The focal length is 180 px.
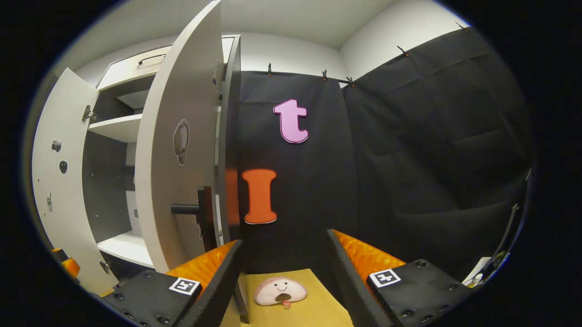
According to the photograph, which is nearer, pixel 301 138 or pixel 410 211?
pixel 410 211

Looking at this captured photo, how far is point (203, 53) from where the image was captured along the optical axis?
0.181 meters

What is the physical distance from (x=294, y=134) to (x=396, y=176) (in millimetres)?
570

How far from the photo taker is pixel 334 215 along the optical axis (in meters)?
0.879

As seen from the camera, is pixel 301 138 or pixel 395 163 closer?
pixel 395 163

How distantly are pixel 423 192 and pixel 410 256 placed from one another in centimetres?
35.6

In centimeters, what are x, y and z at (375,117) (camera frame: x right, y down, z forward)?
(46.2, -28.0, 83.3)

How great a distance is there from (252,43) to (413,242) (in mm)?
2098

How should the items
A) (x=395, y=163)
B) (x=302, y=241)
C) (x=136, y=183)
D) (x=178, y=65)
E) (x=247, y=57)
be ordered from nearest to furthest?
(x=136, y=183), (x=178, y=65), (x=395, y=163), (x=302, y=241), (x=247, y=57)

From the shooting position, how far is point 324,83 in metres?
0.975

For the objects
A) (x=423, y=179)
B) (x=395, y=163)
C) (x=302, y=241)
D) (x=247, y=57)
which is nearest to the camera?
(x=423, y=179)

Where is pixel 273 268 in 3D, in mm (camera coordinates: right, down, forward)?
(-90, 683, 818)

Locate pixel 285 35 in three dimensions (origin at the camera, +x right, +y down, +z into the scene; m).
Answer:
(-0.029, -1.618, 1.427)

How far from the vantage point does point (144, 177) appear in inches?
3.59

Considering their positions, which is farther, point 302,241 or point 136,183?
point 302,241

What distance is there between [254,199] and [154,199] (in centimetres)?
75.7

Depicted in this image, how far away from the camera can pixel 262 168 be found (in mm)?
840

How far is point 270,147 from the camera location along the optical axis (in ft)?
2.802

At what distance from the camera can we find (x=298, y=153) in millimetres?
879

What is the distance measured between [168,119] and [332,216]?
90.4 cm

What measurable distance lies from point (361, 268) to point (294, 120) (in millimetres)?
876

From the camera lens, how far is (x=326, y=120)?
3.060 feet

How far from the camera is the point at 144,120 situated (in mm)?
93
